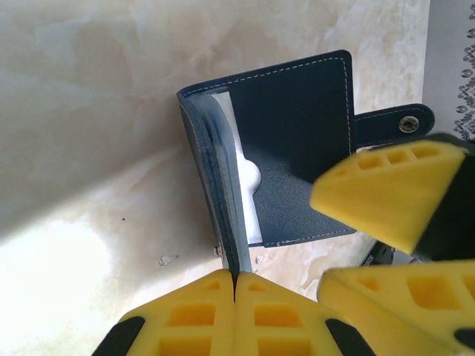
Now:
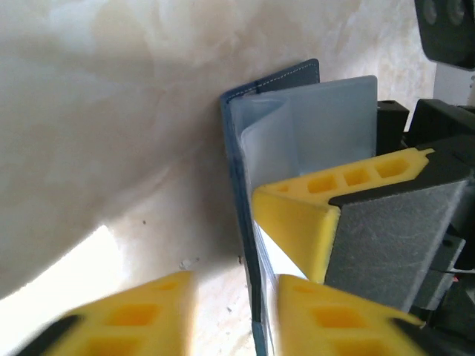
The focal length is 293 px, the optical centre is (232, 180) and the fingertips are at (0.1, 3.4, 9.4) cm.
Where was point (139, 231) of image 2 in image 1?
[119, 227]
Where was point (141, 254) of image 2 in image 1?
[121, 250]
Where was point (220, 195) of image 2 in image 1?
[199, 196]
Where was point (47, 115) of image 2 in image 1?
[31, 120]
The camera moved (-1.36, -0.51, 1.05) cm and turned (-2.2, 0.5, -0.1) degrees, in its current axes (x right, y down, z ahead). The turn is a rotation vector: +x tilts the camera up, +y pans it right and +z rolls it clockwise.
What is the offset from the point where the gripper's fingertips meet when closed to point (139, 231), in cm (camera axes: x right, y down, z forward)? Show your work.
Match in image 1: (119, 227)
Lens distortion: small
With the camera's turn undone = (119, 227) rotated by (2.2, -0.5, 0.1) degrees = (117, 215)
Shift in x = 117 - 139 = -22 px
Pixels from centre = 117 - 232 = -115 px
Depth = (focal length * move right - pixels from centre * move ahead) / shift = (293 * (-1.36) - (-115) * 1.05) / (-22) = (-398.48 - (-120.75)) / (-22) = -277.73 / (-22) = 12.6 cm
Right of the camera = (x - centre x) * depth / focal length = (139 - 232) * 12.6 / 293 = -4.0 cm
Down from the camera = (y - centre y) * depth / focal length = (231 - 180) * 12.6 / 293 = 2.2 cm
From the fingertips = (right, down, depth) - fingertips = (-4.0, 2.2, 12.6) - (0.1, 3.4, 9.4) = (-4.1, -1.2, 3.2) cm
Between the fingers? no
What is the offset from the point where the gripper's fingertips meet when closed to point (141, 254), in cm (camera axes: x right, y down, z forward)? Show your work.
Match in image 1: (121, 250)
Lens distortion: small
With the camera's turn undone = (121, 250) rotated by (2.2, -0.5, 0.1) degrees = (119, 238)
Shift in x = 119 - 141 = -22 px
Pixels from centre = 119 - 232 = -113 px
Depth = (focal length * move right - pixels from centre * move ahead) / shift = (293 * (-1.36) - (-113) * 1.05) / (-22) = (-398.48 - (-118.65)) / (-22) = -279.83 / (-22) = 12.7 cm
Right of the camera = (x - centre x) * depth / focal length = (141 - 232) * 12.7 / 293 = -3.9 cm
Down from the camera = (y - centre y) * depth / focal length = (254 - 180) * 12.7 / 293 = 3.2 cm
From the fingertips = (right, down, depth) - fingertips = (-3.9, 3.2, 12.7) - (0.1, 3.4, 9.4) = (-4.0, -0.2, 3.3) cm
Between the fingers? no
